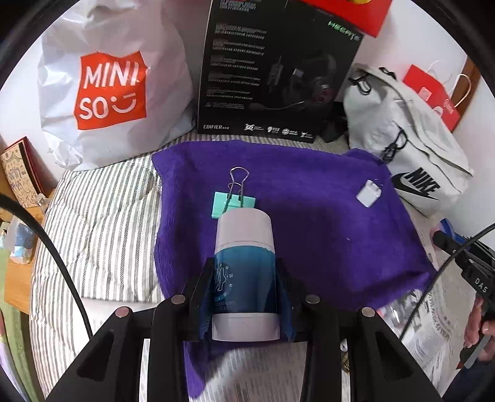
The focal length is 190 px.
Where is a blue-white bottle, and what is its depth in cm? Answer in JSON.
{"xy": [244, 299], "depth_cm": 8.1}
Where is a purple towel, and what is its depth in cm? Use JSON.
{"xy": [356, 256], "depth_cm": 19.6}
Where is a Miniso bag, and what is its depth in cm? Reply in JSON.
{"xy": [116, 85], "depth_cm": 11.2}
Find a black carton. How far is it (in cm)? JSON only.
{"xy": [277, 60], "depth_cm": 18.2}
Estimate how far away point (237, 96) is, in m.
0.227
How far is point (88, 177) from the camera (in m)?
0.195
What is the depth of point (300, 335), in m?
0.061
